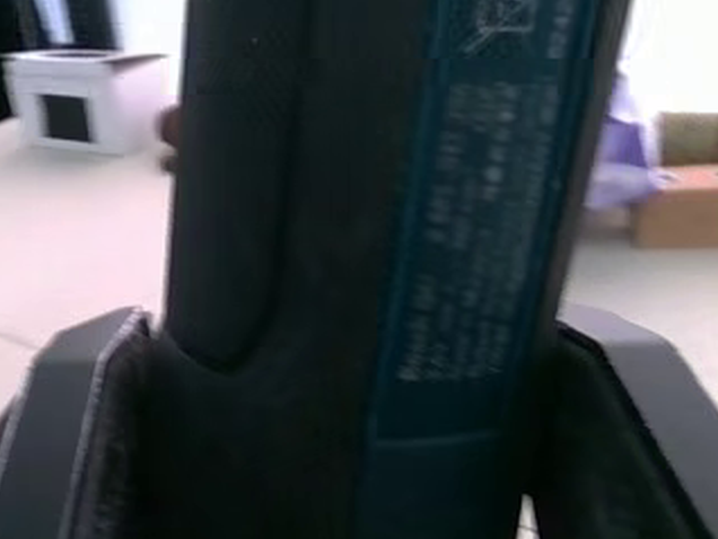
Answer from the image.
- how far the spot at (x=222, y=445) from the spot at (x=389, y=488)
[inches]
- 0.6 in.
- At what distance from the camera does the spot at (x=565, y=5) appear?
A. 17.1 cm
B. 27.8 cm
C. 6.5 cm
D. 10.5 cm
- C
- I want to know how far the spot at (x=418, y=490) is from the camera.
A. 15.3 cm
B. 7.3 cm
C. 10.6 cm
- B
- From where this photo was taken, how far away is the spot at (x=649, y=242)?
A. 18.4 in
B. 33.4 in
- A
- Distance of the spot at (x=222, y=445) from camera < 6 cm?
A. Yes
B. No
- B
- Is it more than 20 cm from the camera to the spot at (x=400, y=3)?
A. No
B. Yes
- A
